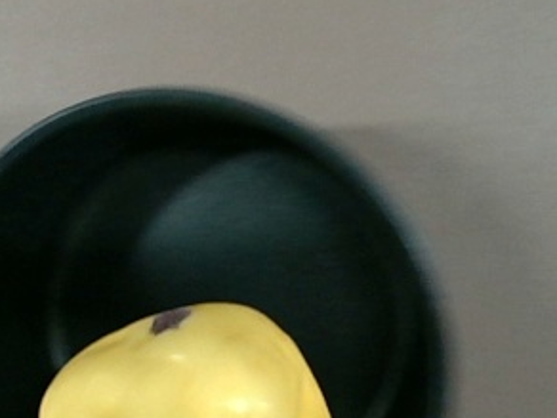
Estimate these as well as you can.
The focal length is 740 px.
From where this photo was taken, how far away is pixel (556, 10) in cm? approx. 28.4 cm
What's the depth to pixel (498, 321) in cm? approx. 28.9 cm
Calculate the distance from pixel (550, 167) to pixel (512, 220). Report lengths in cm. approx. 2.4 cm
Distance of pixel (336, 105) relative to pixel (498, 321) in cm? approx. 10.5 cm
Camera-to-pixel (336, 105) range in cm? approx. 29.6 cm
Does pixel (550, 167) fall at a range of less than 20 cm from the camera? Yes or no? no
